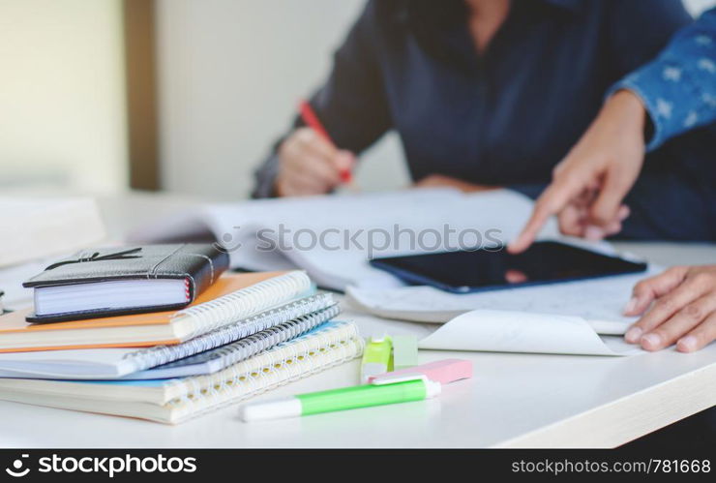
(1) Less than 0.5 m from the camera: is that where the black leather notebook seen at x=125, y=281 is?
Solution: no
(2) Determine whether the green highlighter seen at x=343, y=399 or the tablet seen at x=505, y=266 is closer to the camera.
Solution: green highlighter
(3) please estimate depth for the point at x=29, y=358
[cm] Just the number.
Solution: 80.2
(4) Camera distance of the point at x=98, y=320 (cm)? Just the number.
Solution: 80.9
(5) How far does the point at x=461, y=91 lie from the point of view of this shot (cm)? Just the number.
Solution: 169.3
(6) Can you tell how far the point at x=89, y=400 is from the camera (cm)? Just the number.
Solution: 80.2
